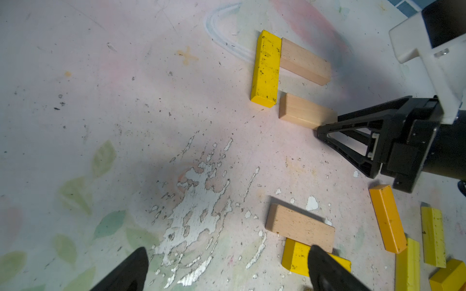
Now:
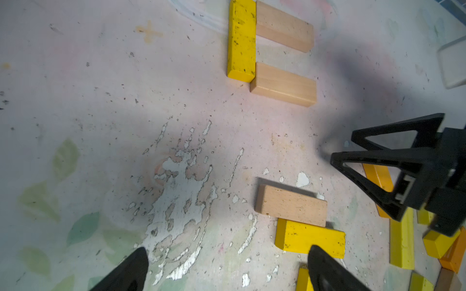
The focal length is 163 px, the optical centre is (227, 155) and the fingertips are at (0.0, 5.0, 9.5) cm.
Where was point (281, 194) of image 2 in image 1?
[291, 215]
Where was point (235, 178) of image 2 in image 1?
[249, 194]
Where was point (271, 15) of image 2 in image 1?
[294, 51]
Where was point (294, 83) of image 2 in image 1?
[310, 111]
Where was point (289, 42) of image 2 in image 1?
[308, 76]
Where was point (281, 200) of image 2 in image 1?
[291, 221]
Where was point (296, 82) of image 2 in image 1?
[312, 110]
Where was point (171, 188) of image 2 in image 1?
[190, 197]
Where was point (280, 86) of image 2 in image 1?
[298, 113]
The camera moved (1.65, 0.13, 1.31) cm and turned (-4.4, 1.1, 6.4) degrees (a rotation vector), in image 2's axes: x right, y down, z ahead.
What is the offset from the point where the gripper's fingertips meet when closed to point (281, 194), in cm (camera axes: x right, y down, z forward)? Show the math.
In image 1: (291, 215)
Lens distortion: small
Corrected for the turn = (291, 215) rotated by (4.4, -1.1, -6.4) degrees = (291, 194)
Parallax in x = 291 − 281 = 10 px
Pixels from centre = 291 − 227 = 64 px
Depth = (focal length × move right − pixels from centre × move ahead) ÷ parallax = (163 × 1.65 − 64 × 1.31) ÷ 10 = (268.95 − 83.84) ÷ 10 = 185.11 ÷ 10 = 18.5 cm
Right of the camera ≈ 6.0 cm
Down from the camera ≈ 4.1 cm
Offset = (right, down, depth) − fingertips = (6.0, 4.1, 18.5) − (0.0, 5.0, 9.5) = (6.0, -0.9, 9.0) cm
Is that point where the fingertips would close? no
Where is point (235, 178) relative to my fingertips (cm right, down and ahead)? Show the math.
In image 1: (249, 194)
Lens distortion: small
Corrected for the turn = (249, 194) rotated by (4.4, -1.1, -6.4) degrees = (249, 178)
Parallax in x = 249 − 235 = 14 px
Pixels from centre = 249 − 227 = 22 px
Depth = (focal length × move right − pixels from centre × move ahead) ÷ parallax = (163 × 1.65 − 22 × 1.31) ÷ 14 = (268.95 − 28.82) ÷ 14 = 240.13 ÷ 14 = 17.2 cm
Right of the camera ≈ 0.8 cm
Down from the camera ≈ 2.2 cm
Offset = (right, down, depth) − fingertips = (0.8, 2.2, 17.2) − (0.0, 5.0, 9.5) = (0.8, -2.8, 7.7) cm
Is that point where the fingertips would close? no
